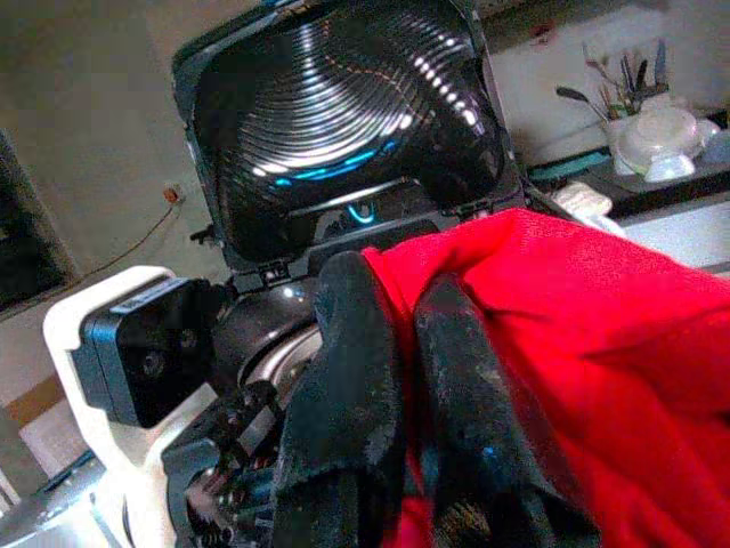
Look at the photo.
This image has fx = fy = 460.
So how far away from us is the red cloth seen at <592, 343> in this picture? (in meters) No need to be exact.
Approx. 0.09 m

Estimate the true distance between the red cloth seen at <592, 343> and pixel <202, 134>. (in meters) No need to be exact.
Approx. 0.64 m

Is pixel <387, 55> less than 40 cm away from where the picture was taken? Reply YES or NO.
NO

